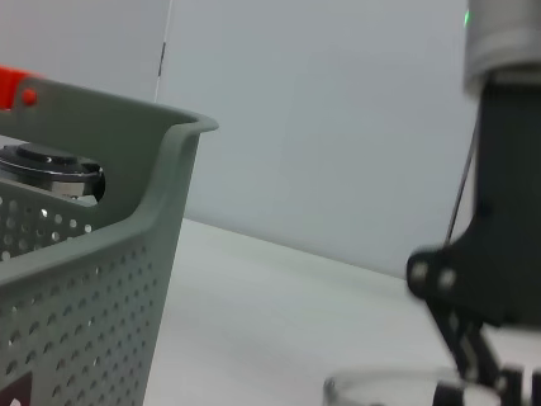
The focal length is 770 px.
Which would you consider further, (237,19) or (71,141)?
(237,19)

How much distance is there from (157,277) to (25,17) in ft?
1.420

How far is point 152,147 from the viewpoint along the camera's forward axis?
38.9 cm

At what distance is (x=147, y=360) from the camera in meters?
0.363

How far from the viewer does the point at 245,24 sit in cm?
91.2

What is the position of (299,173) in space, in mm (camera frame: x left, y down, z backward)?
(-34, -35, -918)

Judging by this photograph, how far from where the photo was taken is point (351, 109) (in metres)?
0.889

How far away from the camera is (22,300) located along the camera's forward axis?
0.232 m

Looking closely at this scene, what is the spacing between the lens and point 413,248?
0.889 m

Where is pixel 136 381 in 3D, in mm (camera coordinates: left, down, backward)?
(62, 82, -353)

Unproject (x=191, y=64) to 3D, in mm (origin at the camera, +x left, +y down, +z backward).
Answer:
(96, -170, -939)

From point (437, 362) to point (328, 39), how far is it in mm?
400

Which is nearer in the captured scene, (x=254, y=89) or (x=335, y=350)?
(x=335, y=350)

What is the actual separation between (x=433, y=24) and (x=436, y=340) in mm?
349

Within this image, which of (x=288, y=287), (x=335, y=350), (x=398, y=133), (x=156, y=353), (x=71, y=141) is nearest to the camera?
(x=71, y=141)

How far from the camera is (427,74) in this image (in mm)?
859

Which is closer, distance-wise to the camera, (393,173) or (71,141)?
(71,141)

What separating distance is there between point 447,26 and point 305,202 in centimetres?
25.0

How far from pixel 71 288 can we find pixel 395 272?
672 mm

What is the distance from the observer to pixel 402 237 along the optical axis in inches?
35.12

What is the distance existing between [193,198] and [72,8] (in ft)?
0.980

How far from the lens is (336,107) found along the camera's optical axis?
89.4 cm

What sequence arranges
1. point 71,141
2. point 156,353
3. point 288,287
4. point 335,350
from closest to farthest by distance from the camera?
point 71,141, point 156,353, point 335,350, point 288,287
